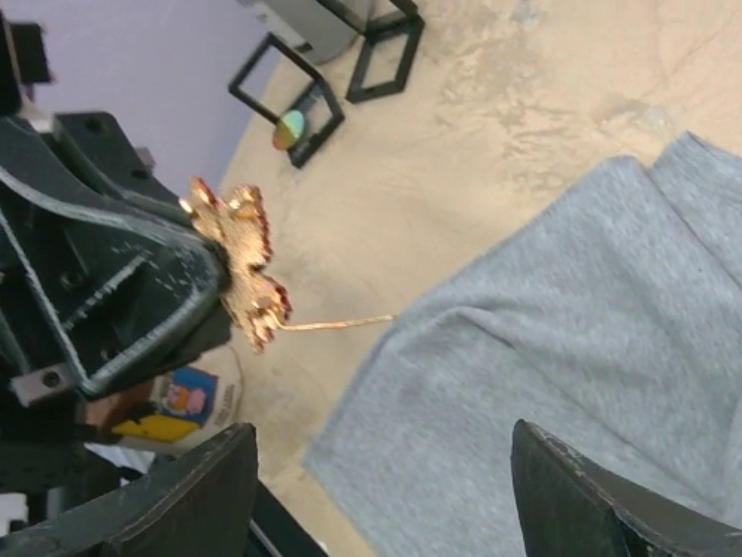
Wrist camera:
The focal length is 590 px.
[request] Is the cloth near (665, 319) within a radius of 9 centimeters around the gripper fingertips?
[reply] no
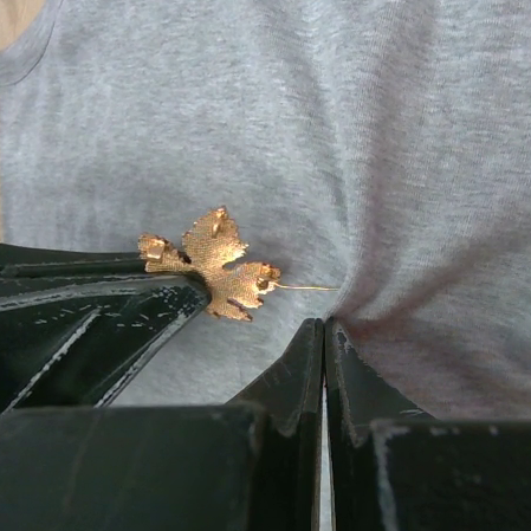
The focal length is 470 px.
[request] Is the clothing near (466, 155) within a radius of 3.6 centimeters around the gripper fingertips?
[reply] no
